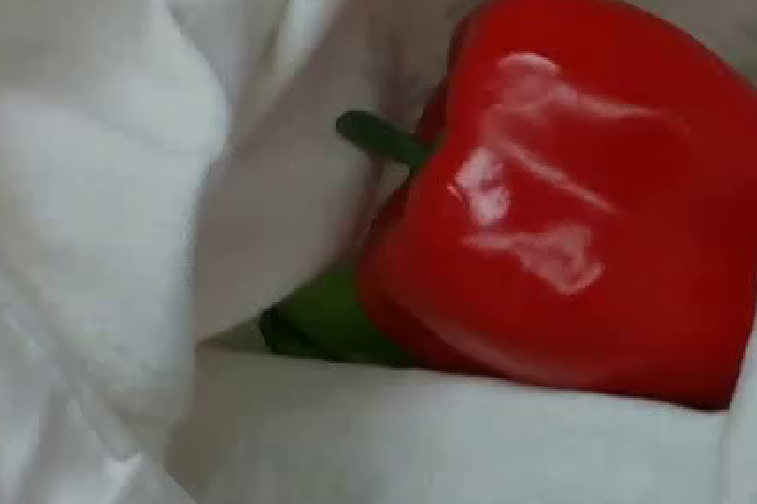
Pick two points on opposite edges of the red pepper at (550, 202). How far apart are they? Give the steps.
Real span ≈ 6.6 cm
Edge pixels: (492, 375), (619, 0)
Apparent span = √((619 − 492)² + (375 − 0)²) = 396 px
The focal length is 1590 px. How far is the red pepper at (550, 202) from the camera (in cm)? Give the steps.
Distance from the camera = focal length × real span ÷ apparent span = 1590 × 6.6 ÷ 396 = 26.5 cm
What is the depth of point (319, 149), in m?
0.268
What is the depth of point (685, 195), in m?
0.265
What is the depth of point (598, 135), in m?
0.261
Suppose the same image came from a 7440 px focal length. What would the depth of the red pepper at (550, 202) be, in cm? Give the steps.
Distance from the camera = focal length × real span ÷ apparent span = 7440 × 6.6 ÷ 396 = 124.0 cm
